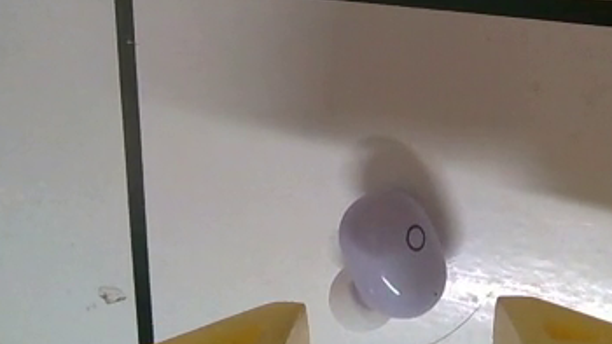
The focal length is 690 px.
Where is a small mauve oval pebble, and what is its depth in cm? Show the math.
Location: (392, 248)
Opposite edges: (363, 196), (422, 313)
Apparent span = sqrt((422 - 363)**2 + (313 - 196)**2) = 131 px
Real span ~ 2.1 cm
Distance = focal length * real span / apparent span = 690 * 2.1 / 131 = 11.1 cm
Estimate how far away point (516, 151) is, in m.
0.11
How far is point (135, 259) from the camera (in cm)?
14.2
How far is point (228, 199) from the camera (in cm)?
13.1
